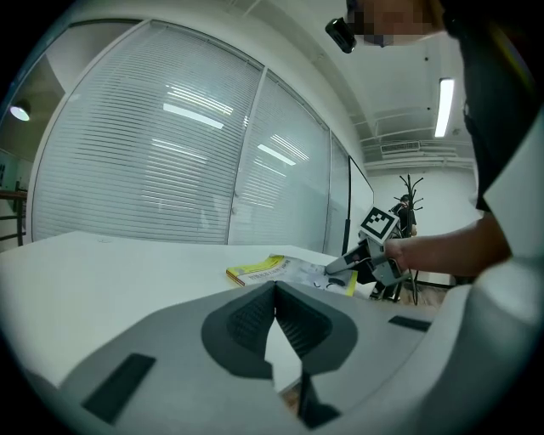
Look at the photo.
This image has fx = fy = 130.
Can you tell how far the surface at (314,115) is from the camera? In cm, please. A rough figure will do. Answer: 114 cm
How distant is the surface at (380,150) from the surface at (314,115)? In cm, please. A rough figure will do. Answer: 259 cm
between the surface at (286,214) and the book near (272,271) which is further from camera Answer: The surface at (286,214)
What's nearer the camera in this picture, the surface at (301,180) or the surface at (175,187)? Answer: The surface at (175,187)
